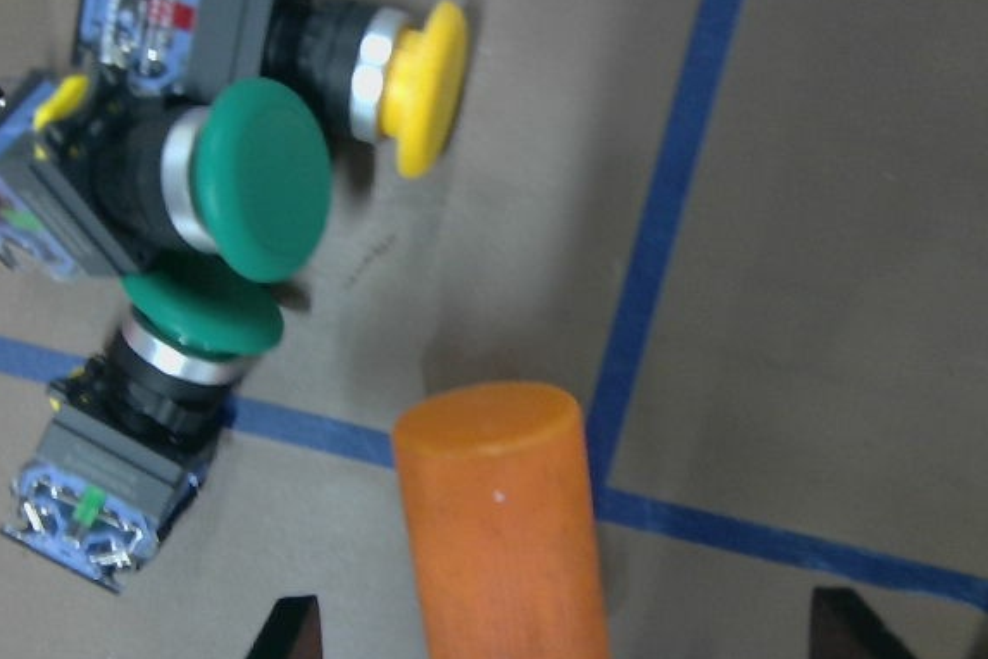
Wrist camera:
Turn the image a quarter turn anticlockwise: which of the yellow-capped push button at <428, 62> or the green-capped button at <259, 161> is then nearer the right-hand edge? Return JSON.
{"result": "the green-capped button"}
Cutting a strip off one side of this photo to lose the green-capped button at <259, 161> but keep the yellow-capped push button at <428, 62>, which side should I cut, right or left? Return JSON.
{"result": "left"}
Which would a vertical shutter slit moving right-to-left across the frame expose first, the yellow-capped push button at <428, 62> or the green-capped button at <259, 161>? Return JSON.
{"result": "the yellow-capped push button"}
